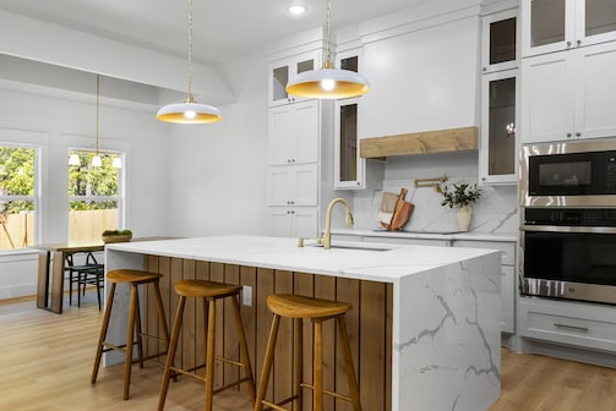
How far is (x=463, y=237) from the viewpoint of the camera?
402cm

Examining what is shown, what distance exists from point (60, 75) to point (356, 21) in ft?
11.8

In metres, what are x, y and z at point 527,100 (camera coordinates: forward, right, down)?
(3.69, 1.67, -0.80)

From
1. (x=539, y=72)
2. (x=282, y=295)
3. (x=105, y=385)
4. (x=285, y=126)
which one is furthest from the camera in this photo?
(x=285, y=126)

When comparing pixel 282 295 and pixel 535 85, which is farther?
pixel 535 85

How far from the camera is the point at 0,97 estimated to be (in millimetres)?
5733

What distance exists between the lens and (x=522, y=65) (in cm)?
372

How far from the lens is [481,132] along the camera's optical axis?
4.10 meters

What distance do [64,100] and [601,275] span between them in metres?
6.23

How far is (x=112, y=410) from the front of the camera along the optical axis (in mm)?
2719

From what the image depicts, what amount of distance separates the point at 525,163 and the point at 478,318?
1623 mm

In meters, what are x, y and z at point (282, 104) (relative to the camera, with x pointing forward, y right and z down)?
(5.34, -0.28, -1.11)

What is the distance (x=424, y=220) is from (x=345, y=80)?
8.79ft

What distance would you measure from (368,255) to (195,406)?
1322 mm

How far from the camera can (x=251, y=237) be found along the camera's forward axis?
3.73m

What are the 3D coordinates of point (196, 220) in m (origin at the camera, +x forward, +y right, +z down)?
(6.96, -1.59, 0.22)

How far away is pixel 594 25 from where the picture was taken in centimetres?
341

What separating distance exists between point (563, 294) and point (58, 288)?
15.7ft

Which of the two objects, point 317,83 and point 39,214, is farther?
point 39,214

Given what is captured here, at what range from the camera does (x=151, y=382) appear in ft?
10.4

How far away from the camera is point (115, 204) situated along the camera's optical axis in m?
7.02

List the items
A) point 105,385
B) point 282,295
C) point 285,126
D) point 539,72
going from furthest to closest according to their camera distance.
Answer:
point 285,126
point 539,72
point 105,385
point 282,295
